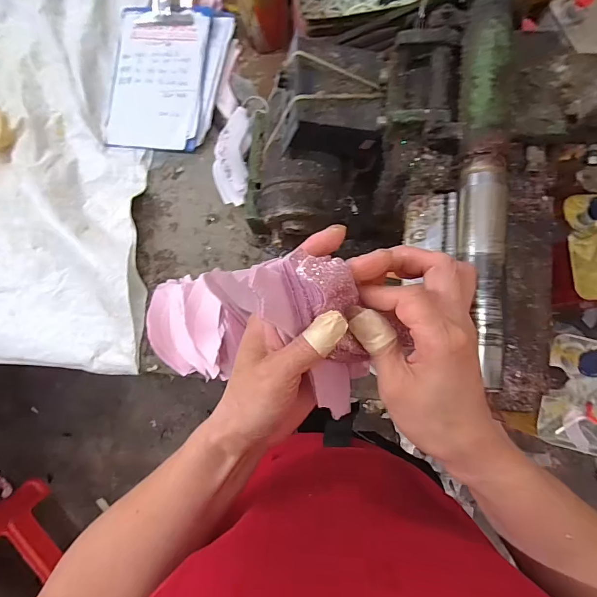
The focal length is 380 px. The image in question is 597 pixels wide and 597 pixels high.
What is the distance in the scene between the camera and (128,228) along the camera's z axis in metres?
0.547

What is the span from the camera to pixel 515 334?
0.333 metres

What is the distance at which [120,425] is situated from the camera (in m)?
1.230

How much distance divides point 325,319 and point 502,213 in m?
0.179

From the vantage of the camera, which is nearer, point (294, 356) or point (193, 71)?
point (294, 356)

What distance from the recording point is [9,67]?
1.993ft

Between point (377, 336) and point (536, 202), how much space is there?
0.217m

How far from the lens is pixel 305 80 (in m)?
0.353

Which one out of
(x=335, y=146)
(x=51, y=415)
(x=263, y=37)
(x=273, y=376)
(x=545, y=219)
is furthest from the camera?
(x=51, y=415)

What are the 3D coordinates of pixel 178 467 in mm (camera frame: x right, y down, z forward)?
(-78, 109, 243)

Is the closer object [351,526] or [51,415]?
[351,526]

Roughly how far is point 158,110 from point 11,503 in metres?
1.223

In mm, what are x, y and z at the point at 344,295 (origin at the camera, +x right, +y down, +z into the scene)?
(27, -2, 231)

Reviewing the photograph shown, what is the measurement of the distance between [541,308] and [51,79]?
29.28 inches

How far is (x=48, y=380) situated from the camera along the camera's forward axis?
1.219m

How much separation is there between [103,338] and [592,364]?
0.944m

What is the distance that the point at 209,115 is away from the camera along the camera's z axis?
0.580m

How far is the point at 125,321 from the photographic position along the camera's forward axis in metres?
0.529

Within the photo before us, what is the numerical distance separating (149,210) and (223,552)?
0.499 meters

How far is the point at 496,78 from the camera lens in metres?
0.305

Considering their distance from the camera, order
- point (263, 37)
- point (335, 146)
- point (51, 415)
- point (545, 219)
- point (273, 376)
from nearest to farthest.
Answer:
point (273, 376)
point (545, 219)
point (335, 146)
point (263, 37)
point (51, 415)

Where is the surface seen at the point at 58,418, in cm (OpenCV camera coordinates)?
(-80.4, 40.3, 123.8)

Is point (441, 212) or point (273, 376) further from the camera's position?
point (441, 212)
